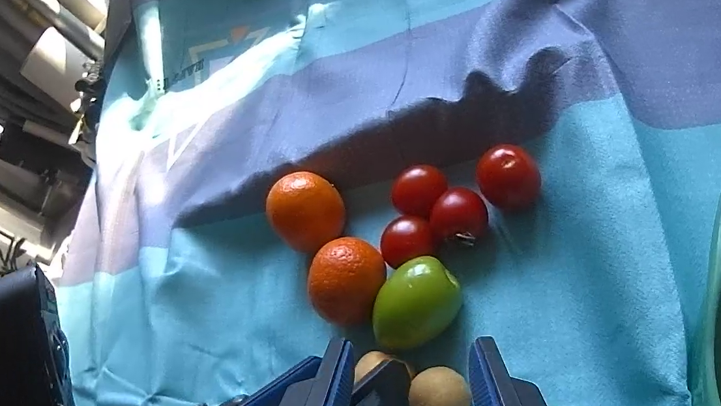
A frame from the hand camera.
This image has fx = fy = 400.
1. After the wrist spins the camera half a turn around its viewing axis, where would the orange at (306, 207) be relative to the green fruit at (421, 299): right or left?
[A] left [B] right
B
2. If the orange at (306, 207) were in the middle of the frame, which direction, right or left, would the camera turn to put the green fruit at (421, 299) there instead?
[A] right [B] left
A
